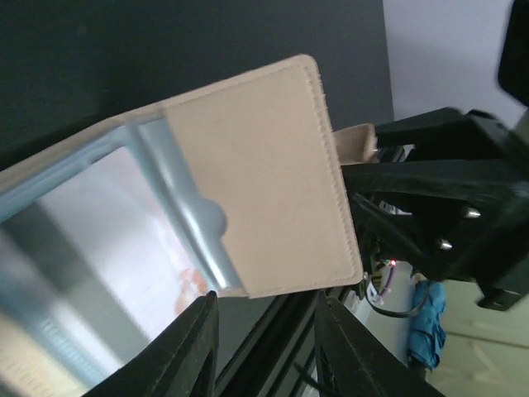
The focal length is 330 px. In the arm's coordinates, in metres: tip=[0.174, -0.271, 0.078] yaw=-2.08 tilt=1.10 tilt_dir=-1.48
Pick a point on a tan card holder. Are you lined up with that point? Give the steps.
Tan card holder: at (252, 132)
Going straight down, the gripper lands at: (132, 289)
Gap right in the image ≈ 0.013 m
Gap up in the image ≈ 0.060 m
Image right, in the arm's axes = (cos(yaw), sin(yaw)) = (cos(-2.08), sin(-2.08)) = (-0.487, -0.873)
Image up, in the arm's axes = (-sin(yaw), cos(yaw)) = (0.873, -0.487)
Move = gap right × image right + gap up × image up = 0.013 × (-0.487, -0.873) + 0.060 × (0.873, -0.487) = (0.046, -0.041) m
Goal = tip + move = (0.174, -0.271) + (0.046, -0.041) = (0.220, -0.312) m
Distance to move = √(0.046² + (-0.041)²) = 0.062 m
Lined up (within 0.02 m)? 0.062 ≥ 0.02, so no
